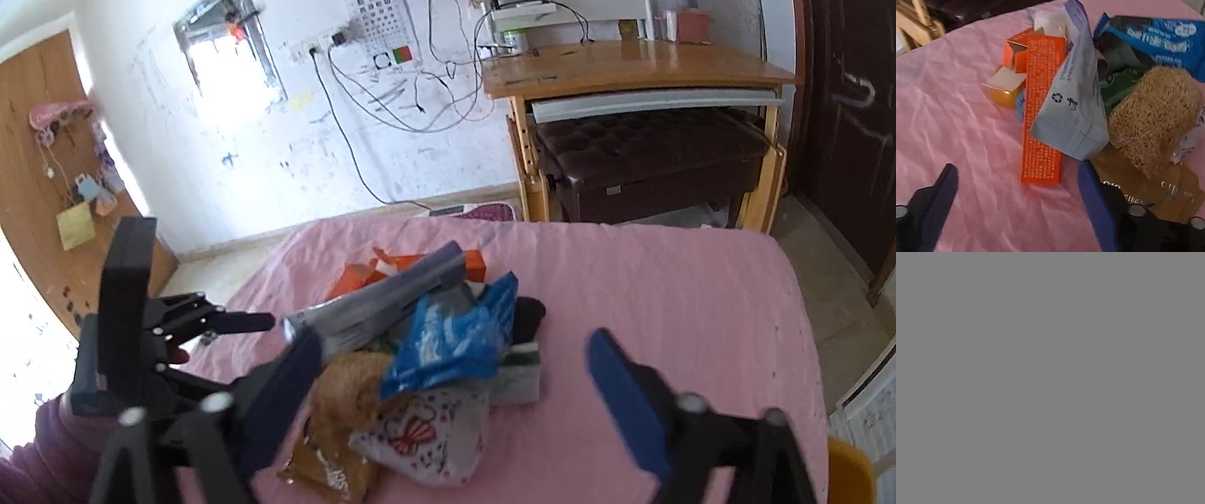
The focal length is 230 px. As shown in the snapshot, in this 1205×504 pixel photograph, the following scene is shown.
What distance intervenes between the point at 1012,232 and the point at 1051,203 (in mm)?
32

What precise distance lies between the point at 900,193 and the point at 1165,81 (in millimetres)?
191

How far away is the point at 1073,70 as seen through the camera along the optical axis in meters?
0.12

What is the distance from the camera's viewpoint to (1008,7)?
3.325ft

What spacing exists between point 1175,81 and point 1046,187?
0.11m

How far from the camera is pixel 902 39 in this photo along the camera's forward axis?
1208 mm

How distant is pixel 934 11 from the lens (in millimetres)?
844

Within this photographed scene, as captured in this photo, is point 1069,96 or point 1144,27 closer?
point 1069,96

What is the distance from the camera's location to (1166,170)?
134 mm

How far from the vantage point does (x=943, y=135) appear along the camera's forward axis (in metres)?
0.17

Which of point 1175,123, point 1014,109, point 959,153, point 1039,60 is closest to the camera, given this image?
point 1175,123

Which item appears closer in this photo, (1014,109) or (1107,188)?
(1107,188)

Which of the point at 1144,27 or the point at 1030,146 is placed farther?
the point at 1144,27

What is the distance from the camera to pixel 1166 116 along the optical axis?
10.9cm

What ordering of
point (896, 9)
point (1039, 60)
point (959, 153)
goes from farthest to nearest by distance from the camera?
1. point (896, 9)
2. point (959, 153)
3. point (1039, 60)

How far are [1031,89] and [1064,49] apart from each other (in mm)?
32

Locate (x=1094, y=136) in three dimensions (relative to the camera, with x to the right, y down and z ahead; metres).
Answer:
(0.023, 0.005, 0.114)

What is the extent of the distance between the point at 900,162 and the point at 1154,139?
17.8 cm

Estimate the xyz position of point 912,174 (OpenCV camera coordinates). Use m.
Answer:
(-0.103, 0.039, 0.147)

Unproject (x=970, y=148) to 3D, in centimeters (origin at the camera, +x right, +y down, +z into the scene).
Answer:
(-6.1, 1.8, 16.5)

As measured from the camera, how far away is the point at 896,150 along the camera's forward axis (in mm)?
156

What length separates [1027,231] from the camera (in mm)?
134

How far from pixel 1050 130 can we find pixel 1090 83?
40 mm
